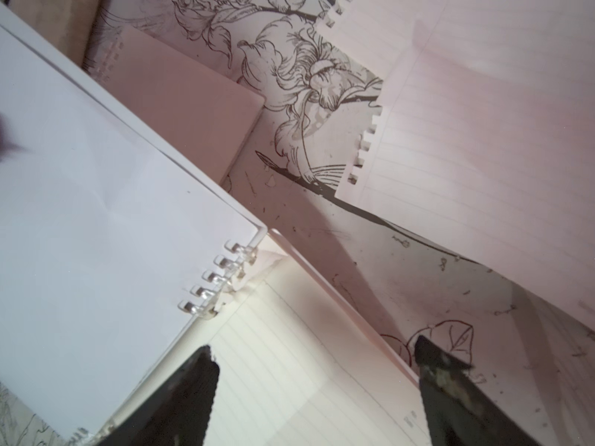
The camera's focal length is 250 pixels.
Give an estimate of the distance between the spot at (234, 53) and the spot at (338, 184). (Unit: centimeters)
Estimated: 12.5 cm.
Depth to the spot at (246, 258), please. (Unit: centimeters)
Its depth is about 12.9 cm.
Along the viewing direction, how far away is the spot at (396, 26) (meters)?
I'd say 0.147 m.
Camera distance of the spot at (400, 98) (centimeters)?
Around 14.1 cm.
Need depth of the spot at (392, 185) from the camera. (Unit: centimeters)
I'd say 13.8 cm.
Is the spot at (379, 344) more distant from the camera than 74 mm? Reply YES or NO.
YES
